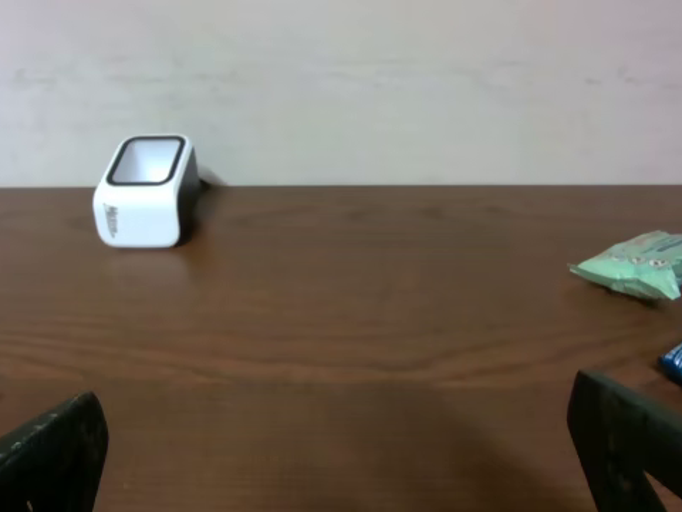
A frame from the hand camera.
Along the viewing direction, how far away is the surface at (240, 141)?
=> Around 22.4 inches.
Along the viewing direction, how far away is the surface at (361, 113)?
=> Around 21.7 inches.
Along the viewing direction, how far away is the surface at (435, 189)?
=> Around 23.6 inches.
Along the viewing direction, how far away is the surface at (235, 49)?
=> Around 20.1 inches.
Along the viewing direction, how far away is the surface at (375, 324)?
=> Around 14.7 inches.
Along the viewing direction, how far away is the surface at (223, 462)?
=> Around 10.5 inches.
